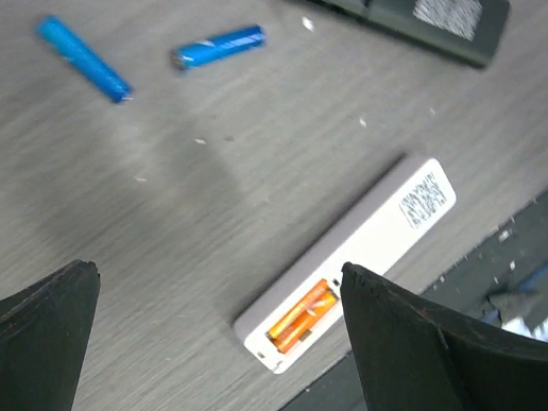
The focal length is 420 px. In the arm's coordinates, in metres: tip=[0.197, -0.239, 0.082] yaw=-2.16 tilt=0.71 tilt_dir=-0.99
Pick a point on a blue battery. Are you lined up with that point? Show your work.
Blue battery: at (51, 28)
Spot straight below the gripper: (176, 224)
Gap right in the picture ≈ -0.052 m
Gap up in the picture ≈ 0.087 m
Picture right, in the arm's axes = (cos(yaw), sin(yaw)) = (cos(-2.16), sin(-2.16)) = (-0.556, -0.831)
Picture up, in the arm's axes = (-sin(yaw), cos(yaw)) = (0.831, -0.556)
Move = gap right · picture right + gap up · picture up = -0.052 · (-0.556, -0.831) + 0.087 · (0.831, -0.556) = (0.101, -0.005) m
New position = tip + move = (0.197, -0.239) + (0.101, -0.005) = (0.298, -0.244) m
Length of the move = √(0.101² + (-0.005)²) = 0.101 m
Lined up (within 0.02 m)? 0.101 ≥ 0.02, so no
